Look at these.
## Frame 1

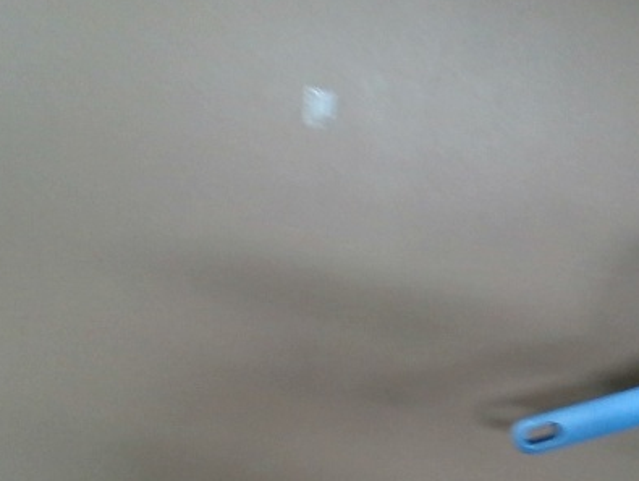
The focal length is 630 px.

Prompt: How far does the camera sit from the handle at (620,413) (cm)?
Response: Approx. 44.1 centimeters.

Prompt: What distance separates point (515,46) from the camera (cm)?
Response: Approx. 51.5 centimeters.

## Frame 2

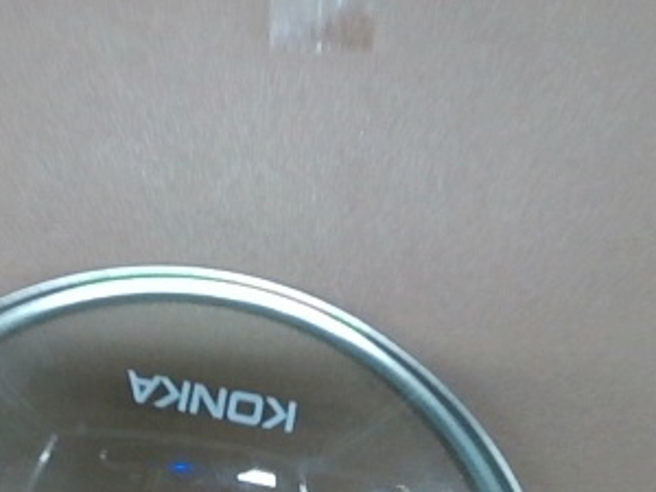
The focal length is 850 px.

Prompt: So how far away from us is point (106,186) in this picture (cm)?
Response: Approx. 18.5 centimeters.

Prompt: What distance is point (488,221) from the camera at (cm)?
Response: Approx. 19.6 centimeters.

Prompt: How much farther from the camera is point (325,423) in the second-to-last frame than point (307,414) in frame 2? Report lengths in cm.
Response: 38.2 centimeters.

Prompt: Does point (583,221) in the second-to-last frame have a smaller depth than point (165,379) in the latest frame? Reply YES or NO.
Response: NO.

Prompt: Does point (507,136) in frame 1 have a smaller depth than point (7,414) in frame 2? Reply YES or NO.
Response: NO.

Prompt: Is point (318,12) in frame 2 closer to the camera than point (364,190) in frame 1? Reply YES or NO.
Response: YES.

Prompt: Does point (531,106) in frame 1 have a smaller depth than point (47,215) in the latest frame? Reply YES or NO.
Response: NO.

